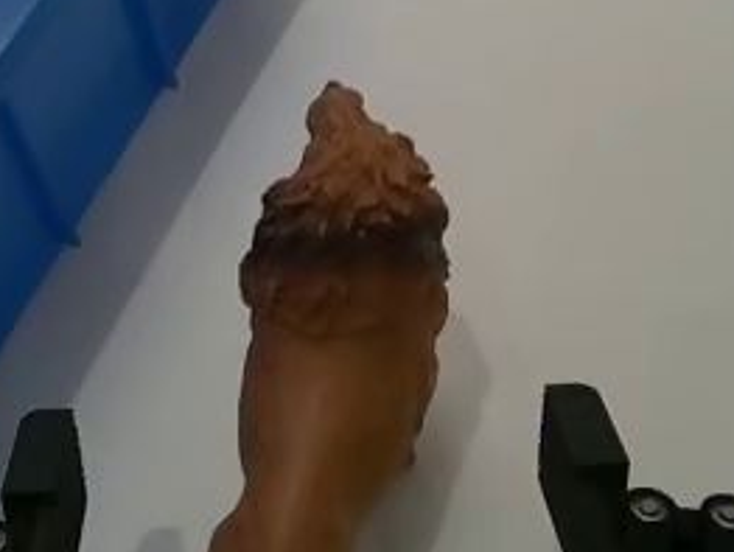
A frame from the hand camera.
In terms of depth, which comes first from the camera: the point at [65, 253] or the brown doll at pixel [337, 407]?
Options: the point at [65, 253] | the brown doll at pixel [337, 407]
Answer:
the brown doll at pixel [337, 407]
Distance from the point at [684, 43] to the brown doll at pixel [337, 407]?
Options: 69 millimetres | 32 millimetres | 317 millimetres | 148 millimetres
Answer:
148 millimetres
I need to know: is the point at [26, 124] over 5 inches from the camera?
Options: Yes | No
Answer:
Yes
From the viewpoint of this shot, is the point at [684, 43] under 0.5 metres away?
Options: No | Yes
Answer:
Yes
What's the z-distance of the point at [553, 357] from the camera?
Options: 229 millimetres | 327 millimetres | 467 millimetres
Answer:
229 millimetres
